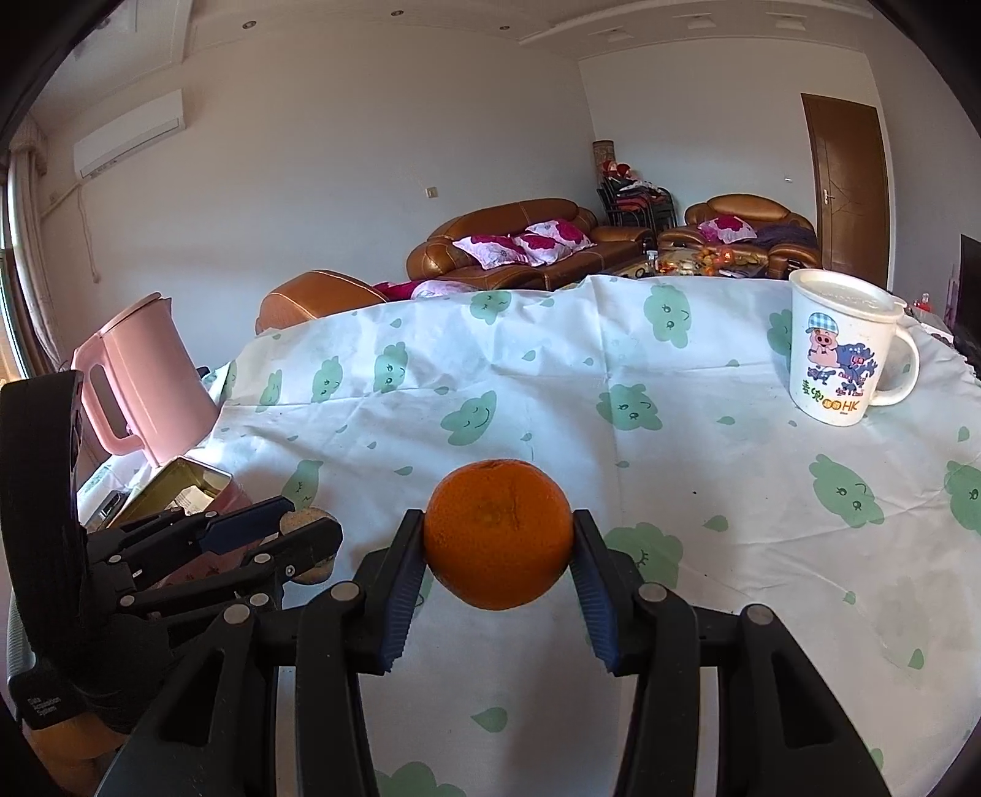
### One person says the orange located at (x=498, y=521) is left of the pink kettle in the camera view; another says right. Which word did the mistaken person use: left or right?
left

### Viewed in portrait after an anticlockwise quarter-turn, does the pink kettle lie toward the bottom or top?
bottom

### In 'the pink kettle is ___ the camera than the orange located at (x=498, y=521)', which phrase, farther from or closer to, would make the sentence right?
farther from

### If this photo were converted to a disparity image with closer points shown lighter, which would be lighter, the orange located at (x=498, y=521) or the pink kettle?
the orange

